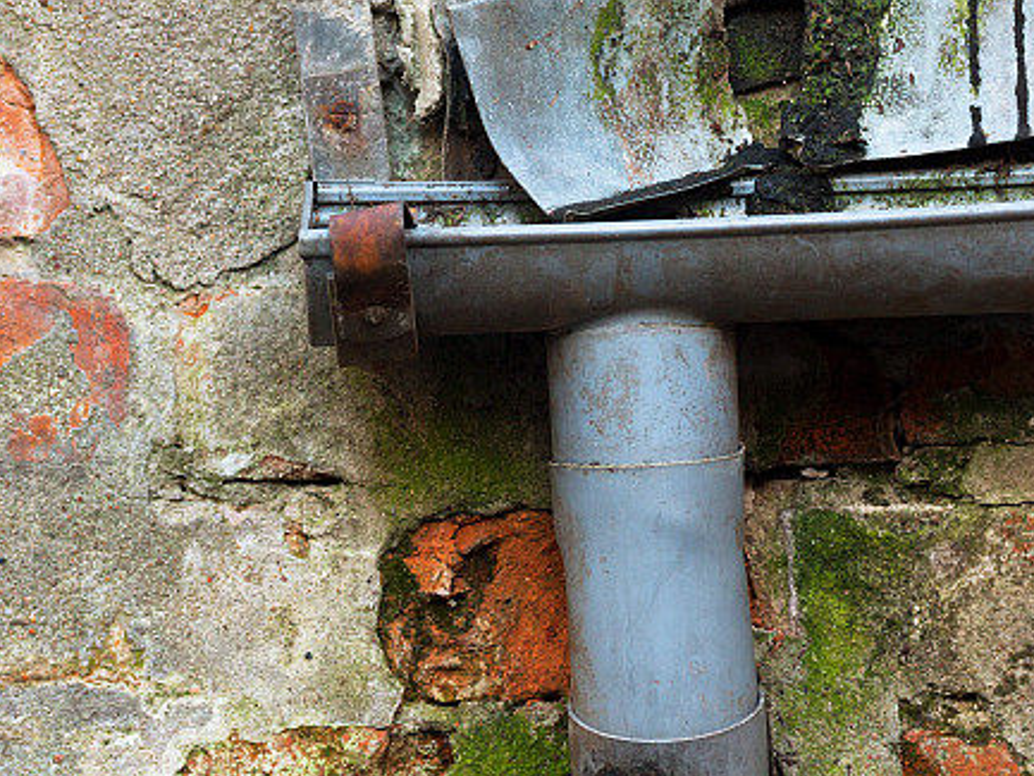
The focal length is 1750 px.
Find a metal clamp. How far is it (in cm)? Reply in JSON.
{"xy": [364, 285], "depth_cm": 58.3}
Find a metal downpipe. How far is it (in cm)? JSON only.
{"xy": [660, 617], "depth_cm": 59.6}
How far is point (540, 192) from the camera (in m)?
0.613
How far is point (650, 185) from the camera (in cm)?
61.8
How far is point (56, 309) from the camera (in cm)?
64.8
